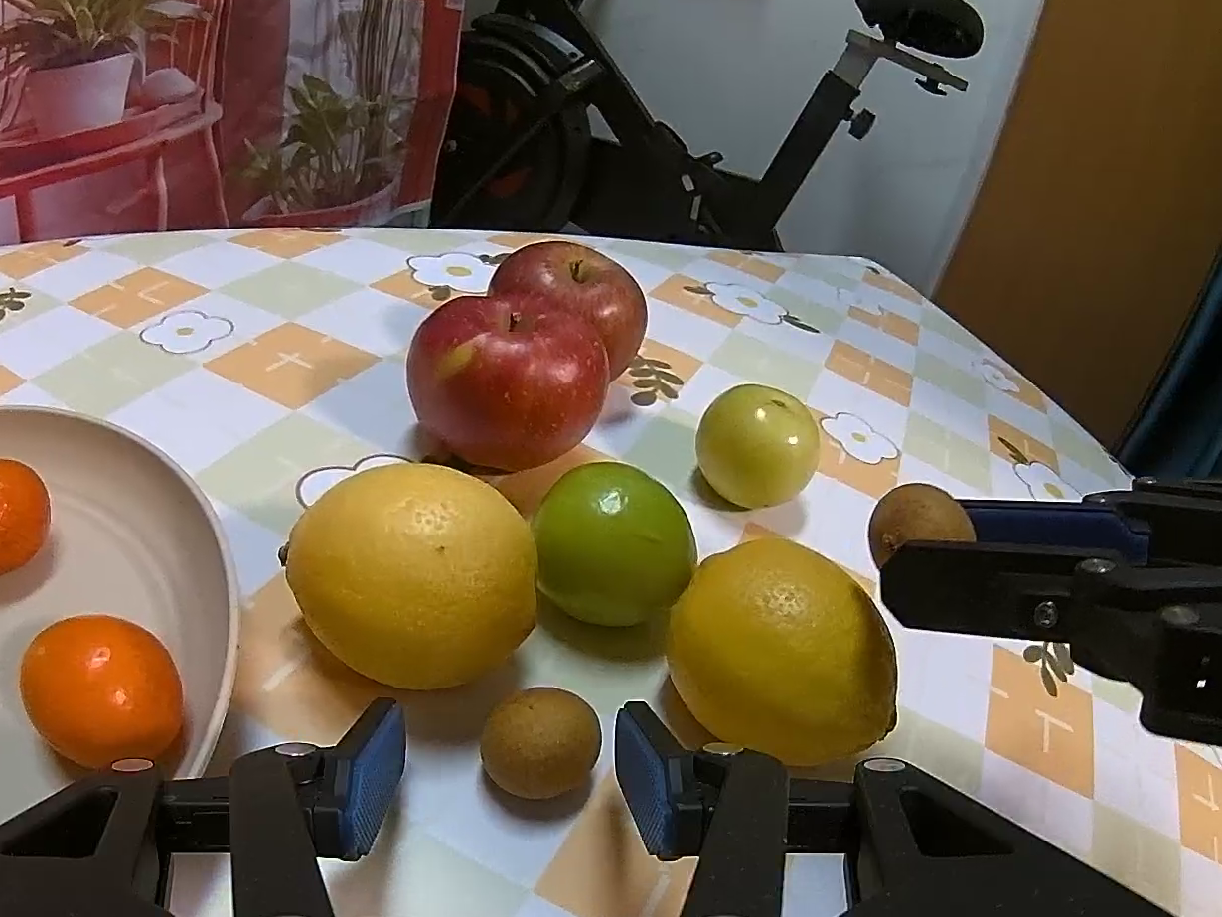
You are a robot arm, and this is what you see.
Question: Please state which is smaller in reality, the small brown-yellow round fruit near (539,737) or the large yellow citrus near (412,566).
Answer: the small brown-yellow round fruit

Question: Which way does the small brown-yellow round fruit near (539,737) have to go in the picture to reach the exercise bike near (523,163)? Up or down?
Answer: up

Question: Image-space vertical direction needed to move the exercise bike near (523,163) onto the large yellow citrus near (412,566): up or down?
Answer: down

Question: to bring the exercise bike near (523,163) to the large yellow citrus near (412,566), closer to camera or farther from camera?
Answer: closer

